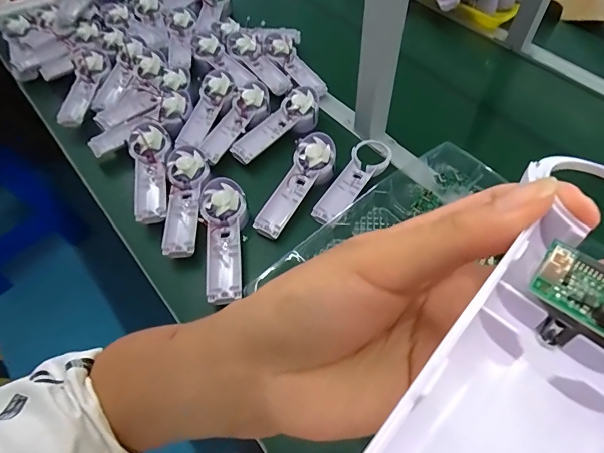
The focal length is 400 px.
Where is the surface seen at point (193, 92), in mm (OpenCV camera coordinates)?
(-185, -232, 702)

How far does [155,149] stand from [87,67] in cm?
26.2

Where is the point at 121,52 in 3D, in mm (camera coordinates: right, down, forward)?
(-337, -327, 770)

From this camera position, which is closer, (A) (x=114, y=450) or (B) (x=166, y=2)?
(A) (x=114, y=450)

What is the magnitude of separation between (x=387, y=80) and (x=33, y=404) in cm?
54.6

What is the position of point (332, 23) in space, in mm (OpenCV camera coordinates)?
(94, -612, 1199)

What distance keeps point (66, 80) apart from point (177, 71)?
202mm

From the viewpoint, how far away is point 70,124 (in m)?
0.689

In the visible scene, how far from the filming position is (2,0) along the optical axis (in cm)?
91.3

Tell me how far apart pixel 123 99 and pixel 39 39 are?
0.241 metres

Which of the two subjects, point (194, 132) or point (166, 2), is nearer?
point (194, 132)

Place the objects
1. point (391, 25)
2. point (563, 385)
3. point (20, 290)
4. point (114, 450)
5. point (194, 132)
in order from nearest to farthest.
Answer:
point (563, 385) → point (114, 450) → point (391, 25) → point (194, 132) → point (20, 290)

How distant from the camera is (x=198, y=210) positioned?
1.844 ft

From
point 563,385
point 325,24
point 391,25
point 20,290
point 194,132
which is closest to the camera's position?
point 563,385

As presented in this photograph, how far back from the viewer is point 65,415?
267 millimetres

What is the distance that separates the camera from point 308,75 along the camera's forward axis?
739mm

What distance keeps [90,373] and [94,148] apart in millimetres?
443

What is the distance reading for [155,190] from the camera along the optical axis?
607mm

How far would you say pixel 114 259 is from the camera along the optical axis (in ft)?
4.486

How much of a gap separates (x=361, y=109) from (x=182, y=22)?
455 millimetres

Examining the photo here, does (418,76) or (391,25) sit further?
(418,76)

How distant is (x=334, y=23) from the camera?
1197mm

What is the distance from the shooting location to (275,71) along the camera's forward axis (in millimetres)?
748
